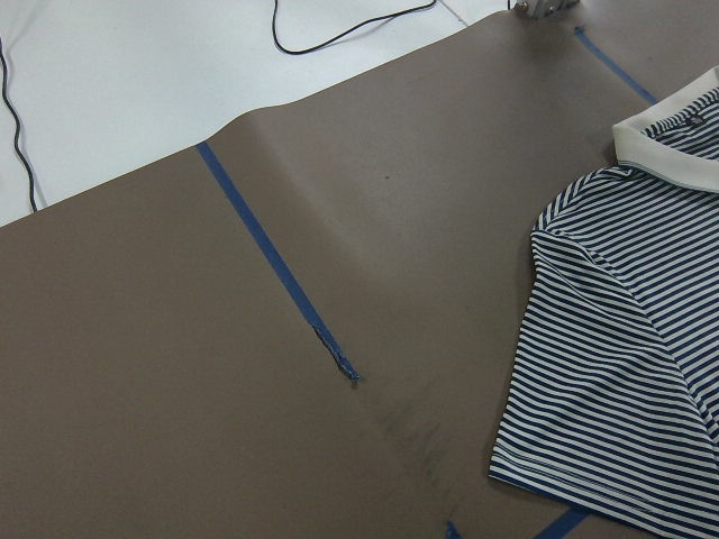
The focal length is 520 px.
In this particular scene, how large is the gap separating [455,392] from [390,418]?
0.164 ft

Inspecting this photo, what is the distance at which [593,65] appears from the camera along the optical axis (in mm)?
531

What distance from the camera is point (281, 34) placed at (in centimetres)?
68.5

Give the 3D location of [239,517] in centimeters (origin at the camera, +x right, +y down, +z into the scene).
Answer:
(-7.5, 15.3, 32.6)

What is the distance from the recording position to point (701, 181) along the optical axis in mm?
459

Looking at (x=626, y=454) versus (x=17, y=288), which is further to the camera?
(x=17, y=288)

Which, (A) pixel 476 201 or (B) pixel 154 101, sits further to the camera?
(B) pixel 154 101

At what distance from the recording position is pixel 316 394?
0.363m

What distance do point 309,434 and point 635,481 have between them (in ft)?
0.713

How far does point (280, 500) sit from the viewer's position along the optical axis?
0.332 metres

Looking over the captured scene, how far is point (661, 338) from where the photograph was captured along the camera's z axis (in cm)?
38.8

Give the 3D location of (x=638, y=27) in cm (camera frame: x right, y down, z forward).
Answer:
(30.1, -26.5, 56.2)

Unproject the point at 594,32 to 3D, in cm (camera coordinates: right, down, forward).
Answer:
(25.0, -25.6, 55.4)

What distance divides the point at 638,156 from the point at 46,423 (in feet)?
1.682

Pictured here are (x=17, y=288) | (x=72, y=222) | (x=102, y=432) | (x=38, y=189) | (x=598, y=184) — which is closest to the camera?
(x=102, y=432)

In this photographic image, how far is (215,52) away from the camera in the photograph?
0.664 m

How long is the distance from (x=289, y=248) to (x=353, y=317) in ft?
0.254

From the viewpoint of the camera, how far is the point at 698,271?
1.375 feet

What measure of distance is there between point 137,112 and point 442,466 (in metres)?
0.519

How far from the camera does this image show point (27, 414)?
34.9cm

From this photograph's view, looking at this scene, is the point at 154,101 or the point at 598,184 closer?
the point at 598,184

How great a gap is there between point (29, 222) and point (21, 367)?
4.81 inches

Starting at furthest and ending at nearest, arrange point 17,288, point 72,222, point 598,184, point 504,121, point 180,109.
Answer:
point 180,109 → point 504,121 → point 598,184 → point 72,222 → point 17,288
